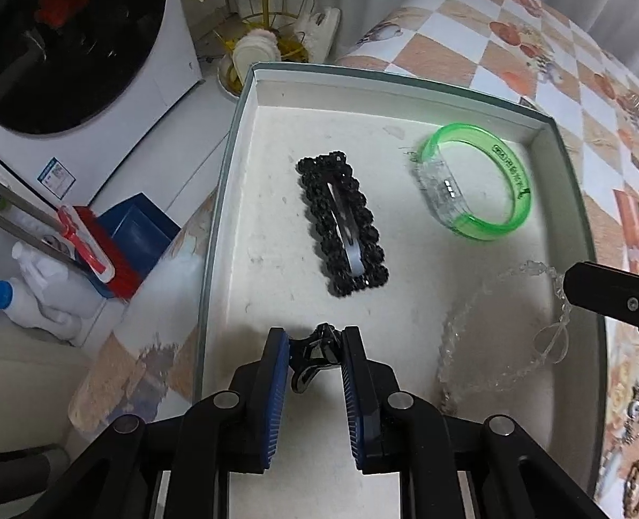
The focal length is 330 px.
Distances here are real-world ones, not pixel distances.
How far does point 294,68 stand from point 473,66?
17.8 centimetres

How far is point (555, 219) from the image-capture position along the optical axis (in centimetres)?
17.6

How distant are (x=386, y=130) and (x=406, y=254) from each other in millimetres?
83

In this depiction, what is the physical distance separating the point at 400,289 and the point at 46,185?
81.9 centimetres

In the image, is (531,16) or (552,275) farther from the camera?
(531,16)

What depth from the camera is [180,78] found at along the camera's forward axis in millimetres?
809

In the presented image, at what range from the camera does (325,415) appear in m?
0.143

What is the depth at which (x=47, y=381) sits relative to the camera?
1.581 feet

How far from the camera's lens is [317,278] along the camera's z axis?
0.538 feet

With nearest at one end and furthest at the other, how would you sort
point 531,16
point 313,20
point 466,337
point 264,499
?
point 264,499, point 466,337, point 531,16, point 313,20

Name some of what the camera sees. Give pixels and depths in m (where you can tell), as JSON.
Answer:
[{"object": "shallow box", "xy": [226, 186], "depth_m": 0.145}, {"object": "green bangle", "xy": [478, 184]}, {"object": "black beaded hair clip", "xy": [343, 225], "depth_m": 0.164}, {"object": "clear beaded strand", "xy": [498, 331]}]

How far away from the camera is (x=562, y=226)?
170mm

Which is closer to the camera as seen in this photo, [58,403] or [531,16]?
[531,16]

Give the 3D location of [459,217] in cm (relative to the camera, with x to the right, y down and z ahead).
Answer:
(7.6, -2.2, 16.7)

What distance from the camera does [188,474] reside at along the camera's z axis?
2.10 inches

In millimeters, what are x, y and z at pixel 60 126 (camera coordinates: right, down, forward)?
(-576, -291, 520)

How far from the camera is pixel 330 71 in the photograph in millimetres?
172
